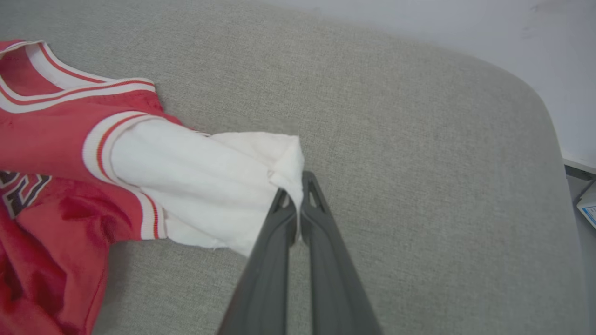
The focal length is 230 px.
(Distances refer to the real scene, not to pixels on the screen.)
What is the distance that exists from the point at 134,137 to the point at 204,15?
0.701 ft

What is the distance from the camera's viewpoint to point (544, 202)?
207mm

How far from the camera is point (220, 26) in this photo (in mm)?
252

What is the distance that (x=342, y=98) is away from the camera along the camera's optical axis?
0.222m

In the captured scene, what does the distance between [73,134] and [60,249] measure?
0.069m

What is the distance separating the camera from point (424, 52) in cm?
27.4

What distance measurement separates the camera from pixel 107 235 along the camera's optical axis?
0.481 ft

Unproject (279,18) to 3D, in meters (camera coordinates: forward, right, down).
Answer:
(0.271, -0.021, -0.177)

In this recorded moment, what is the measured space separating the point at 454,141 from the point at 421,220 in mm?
92

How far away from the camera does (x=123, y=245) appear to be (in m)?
0.157

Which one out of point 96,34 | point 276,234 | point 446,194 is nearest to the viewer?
point 276,234

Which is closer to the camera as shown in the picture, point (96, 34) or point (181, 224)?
point (181, 224)

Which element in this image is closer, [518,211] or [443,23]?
[518,211]

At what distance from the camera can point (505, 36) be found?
367mm

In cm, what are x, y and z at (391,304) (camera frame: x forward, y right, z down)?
(15.9, 6.8, 10.0)

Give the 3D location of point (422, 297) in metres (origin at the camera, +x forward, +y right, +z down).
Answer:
(0.162, 0.092, 0.097)

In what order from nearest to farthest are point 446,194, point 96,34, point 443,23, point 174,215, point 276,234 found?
point 276,234, point 174,215, point 446,194, point 96,34, point 443,23

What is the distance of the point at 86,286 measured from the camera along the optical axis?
127 millimetres

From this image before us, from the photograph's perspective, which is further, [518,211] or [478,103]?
[478,103]

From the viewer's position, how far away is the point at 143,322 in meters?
0.144

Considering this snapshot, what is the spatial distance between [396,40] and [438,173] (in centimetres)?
17.9

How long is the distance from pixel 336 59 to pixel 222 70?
12.1 centimetres

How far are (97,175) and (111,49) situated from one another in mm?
178
